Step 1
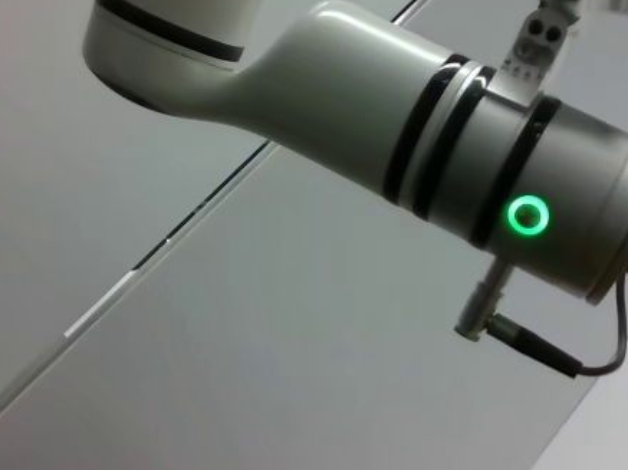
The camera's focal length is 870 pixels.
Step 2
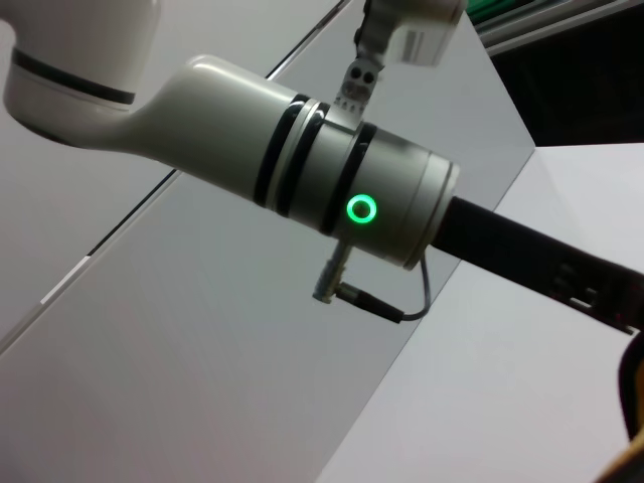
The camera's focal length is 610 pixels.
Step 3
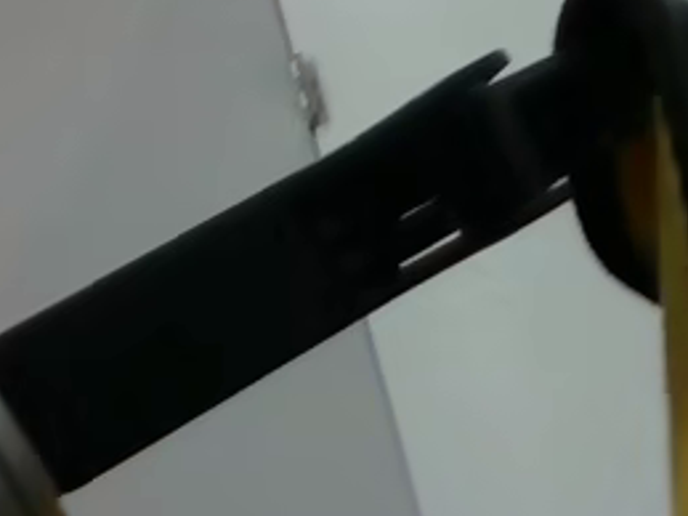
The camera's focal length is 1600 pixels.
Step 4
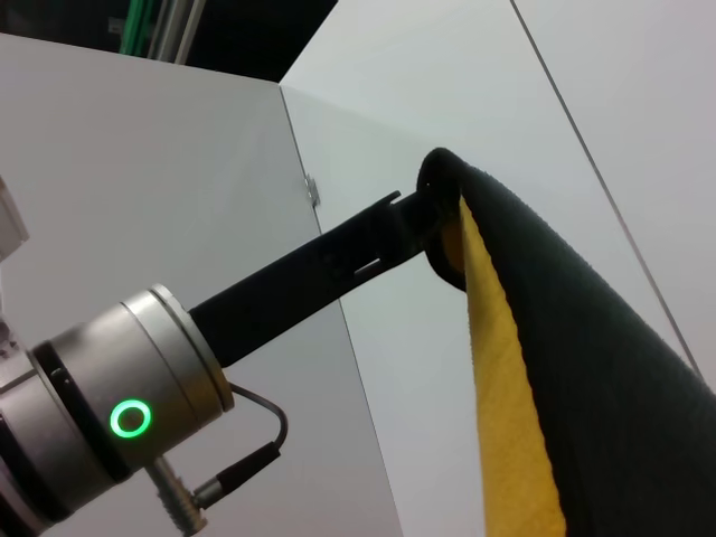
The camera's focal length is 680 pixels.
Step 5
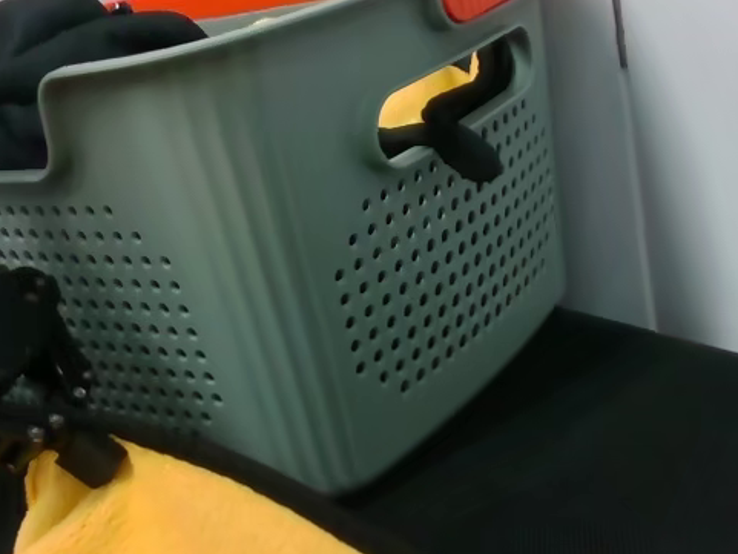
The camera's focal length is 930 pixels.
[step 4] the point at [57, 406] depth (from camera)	0.23 metres
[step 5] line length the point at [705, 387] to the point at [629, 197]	0.13 metres
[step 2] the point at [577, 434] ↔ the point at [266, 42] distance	0.52 metres
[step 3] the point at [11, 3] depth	0.85 metres
